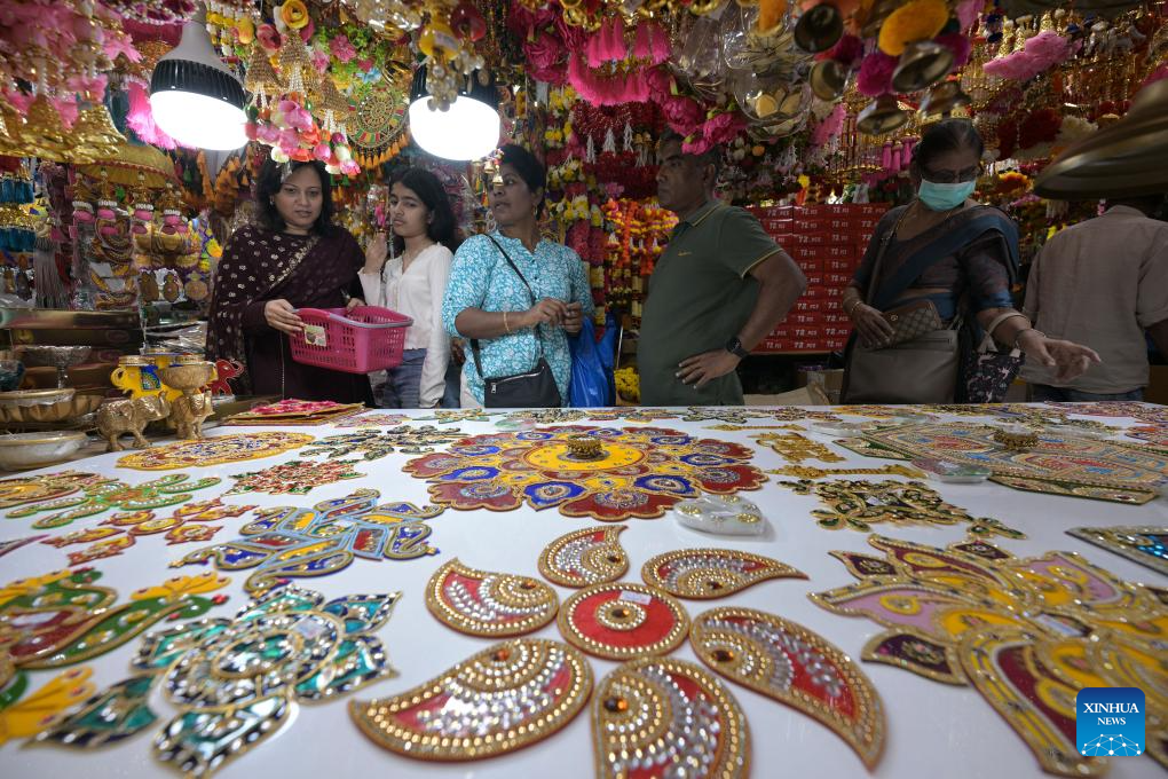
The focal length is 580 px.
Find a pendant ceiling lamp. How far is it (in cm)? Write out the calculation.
Pixel: (457, 120)
Edge pixels: (410, 116), (502, 123)
Apparent size = sqrt((502 - 410)^2 + (123 - 116)^2) = 92 px
Physical size: about 23.5 cm
Depth = focal length * physical size / apparent size = 580 * 23.5 / 92 = 148.2 cm
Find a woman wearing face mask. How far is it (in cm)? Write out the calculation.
Pixel: (942, 276)
Edge pixels: (936, 402), (952, 119)
Apparent size = sqrt((952 - 936)^2 + (402 - 119)^2) = 283 px
Physical size: about 67.8 cm
Depth = focal length * physical size / apparent size = 580 * 67.8 / 283 = 139.0 cm
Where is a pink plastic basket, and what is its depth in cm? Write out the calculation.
Pixel: (350, 339)
Edge pixels: (289, 340), (404, 338)
Apparent size = sqrt((404 - 289)^2 + (340 - 338)^2) = 115 px
Physical size: about 30.4 cm
Depth = focal length * physical size / apparent size = 580 * 30.4 / 115 = 153.3 cm
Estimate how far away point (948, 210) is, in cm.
142.1
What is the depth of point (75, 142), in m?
1.266
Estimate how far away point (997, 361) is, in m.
1.414
